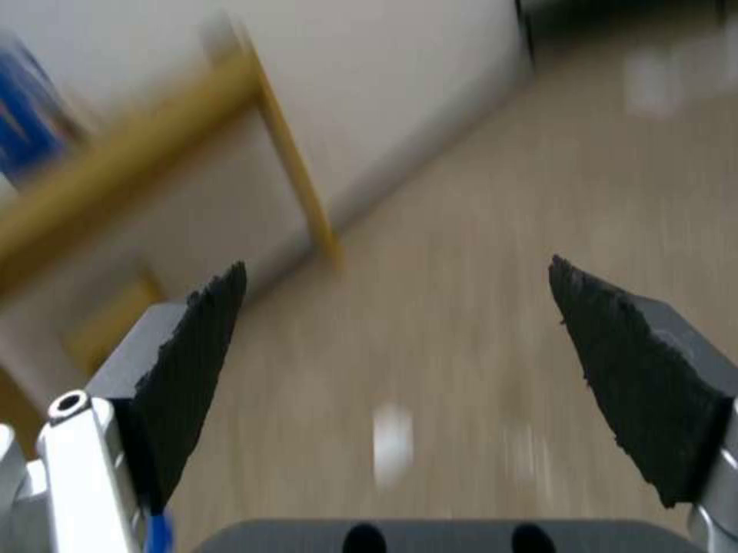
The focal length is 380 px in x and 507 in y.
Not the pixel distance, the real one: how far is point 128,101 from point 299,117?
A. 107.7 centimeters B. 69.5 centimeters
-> B
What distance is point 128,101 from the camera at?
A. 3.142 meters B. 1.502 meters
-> B
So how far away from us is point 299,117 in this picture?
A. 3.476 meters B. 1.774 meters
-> B
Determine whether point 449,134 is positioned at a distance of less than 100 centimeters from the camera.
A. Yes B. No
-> B
